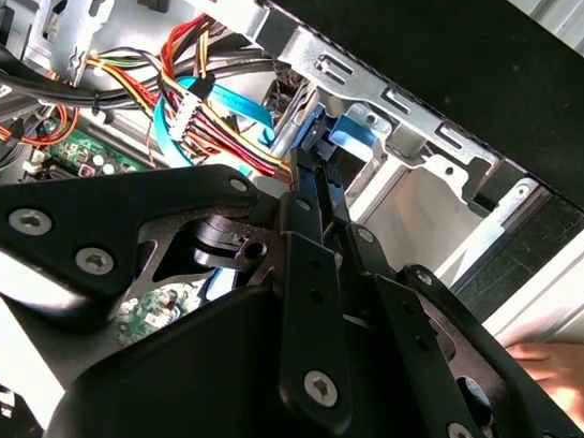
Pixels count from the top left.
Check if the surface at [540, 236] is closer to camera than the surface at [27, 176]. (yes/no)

Yes

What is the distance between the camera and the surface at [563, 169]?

5.5 inches

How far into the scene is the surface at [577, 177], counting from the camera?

5.6 inches

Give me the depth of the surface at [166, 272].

4.1 inches

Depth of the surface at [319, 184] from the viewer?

6.0 inches

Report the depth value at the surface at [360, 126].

6.0 inches

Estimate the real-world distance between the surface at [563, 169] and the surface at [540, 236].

1.0 inches

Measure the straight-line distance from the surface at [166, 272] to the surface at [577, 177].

5.3 inches

